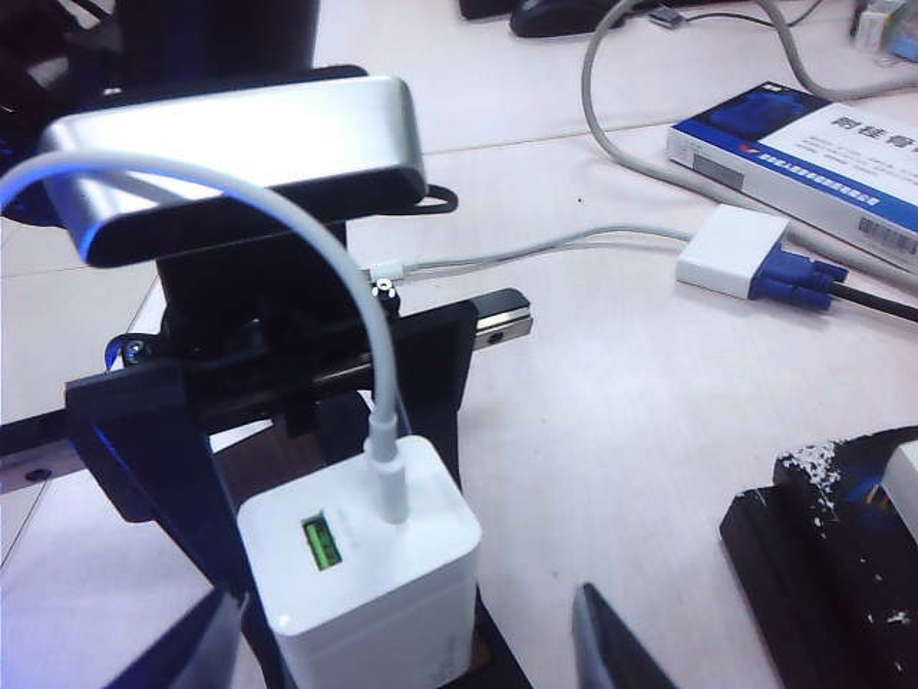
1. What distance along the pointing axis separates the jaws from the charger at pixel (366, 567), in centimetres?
Roughly 2.8 centimetres
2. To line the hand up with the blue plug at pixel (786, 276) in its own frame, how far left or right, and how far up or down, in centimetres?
Right 16.6 centimetres, down 6.4 centimetres
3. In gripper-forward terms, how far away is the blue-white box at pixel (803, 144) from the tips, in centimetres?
Roughly 34.6 centimetres
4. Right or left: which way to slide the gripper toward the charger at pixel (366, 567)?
Left
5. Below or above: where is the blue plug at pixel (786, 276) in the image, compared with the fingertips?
Above
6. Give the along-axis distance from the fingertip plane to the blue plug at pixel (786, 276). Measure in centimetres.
Roughly 24.2 centimetres
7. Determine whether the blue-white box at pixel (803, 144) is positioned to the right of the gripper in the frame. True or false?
True
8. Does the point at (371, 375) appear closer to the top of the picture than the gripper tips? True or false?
True
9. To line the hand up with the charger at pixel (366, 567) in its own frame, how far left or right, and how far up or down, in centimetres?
Left 1.2 centimetres, down 2.9 centimetres
